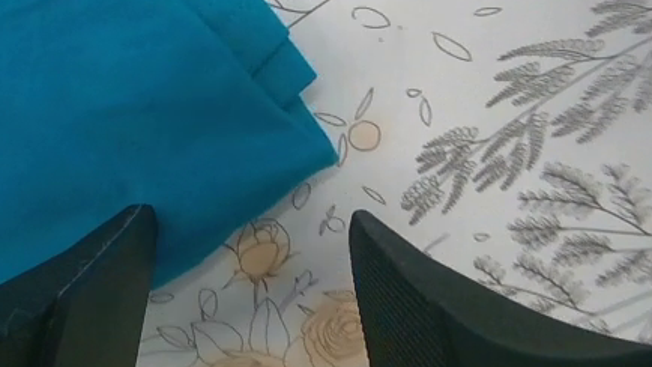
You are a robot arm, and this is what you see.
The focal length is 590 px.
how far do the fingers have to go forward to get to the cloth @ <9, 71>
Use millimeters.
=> About 29 mm
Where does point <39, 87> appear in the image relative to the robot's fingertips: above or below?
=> Above
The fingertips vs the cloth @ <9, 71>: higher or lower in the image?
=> Lower
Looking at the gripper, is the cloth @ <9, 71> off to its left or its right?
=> Left
